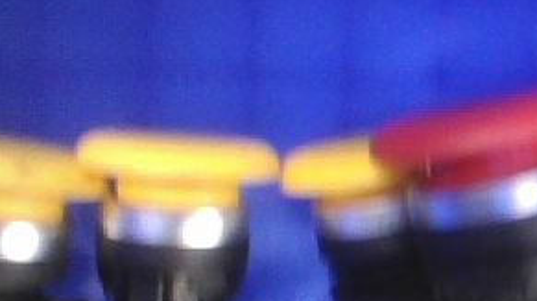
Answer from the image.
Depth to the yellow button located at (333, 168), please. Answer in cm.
The yellow button located at (333, 168) sits about 17.0 cm away.
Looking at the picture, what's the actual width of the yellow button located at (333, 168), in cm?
Just about 1.1 cm.
